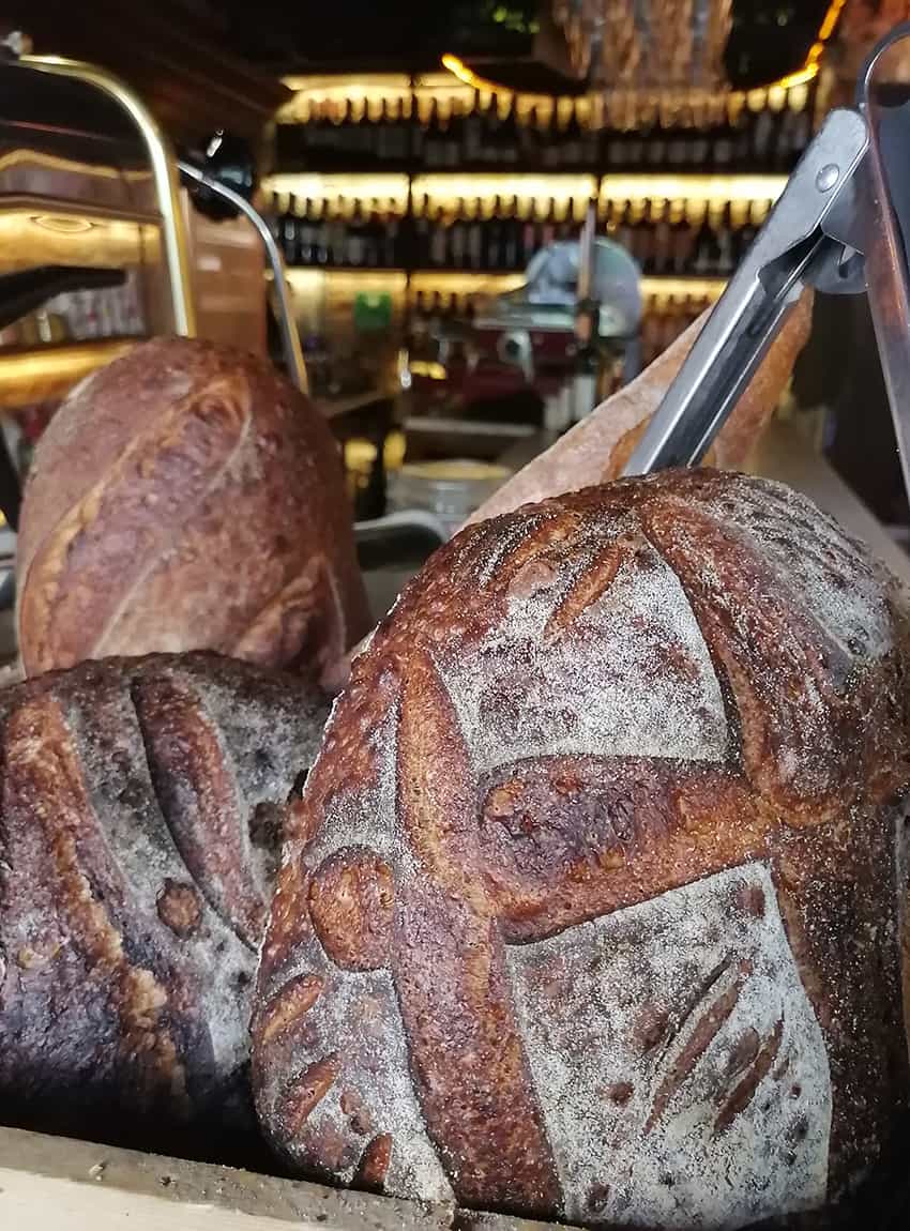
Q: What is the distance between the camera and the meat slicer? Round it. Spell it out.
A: Three hundred eighty-seven centimetres
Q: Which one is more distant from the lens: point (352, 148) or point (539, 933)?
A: Point (352, 148)
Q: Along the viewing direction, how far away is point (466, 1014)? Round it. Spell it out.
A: One hundred eighty-six centimetres
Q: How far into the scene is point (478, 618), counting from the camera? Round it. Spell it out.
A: One hundred eighty-eight centimetres
